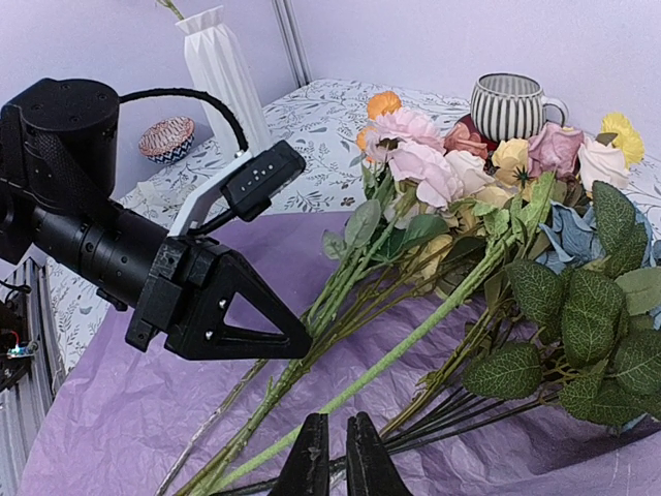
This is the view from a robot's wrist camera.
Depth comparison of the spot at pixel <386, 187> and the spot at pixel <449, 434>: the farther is the spot at pixel <386, 187>.
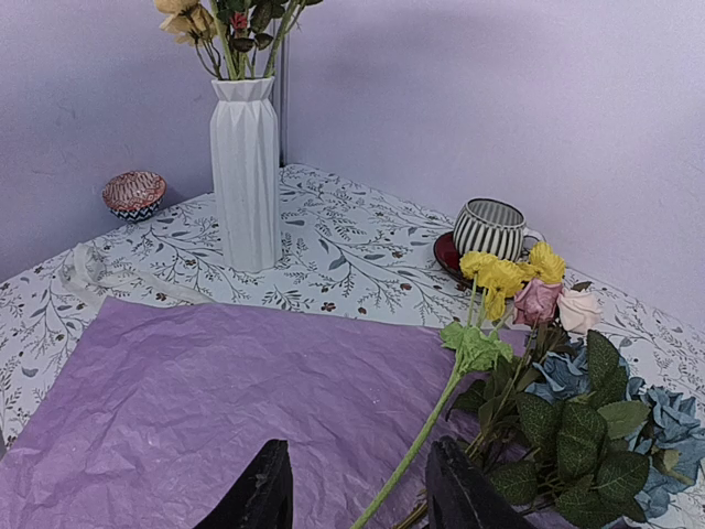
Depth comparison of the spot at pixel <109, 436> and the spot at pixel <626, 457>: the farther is the spot at pixel <109, 436>.
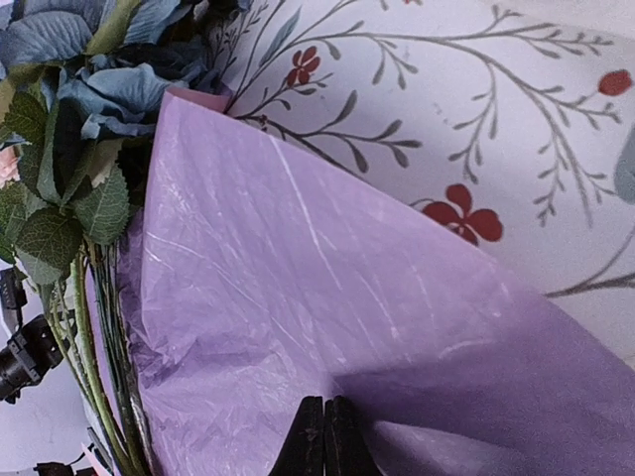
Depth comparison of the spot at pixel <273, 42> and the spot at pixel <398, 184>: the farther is the spot at pixel <273, 42>.
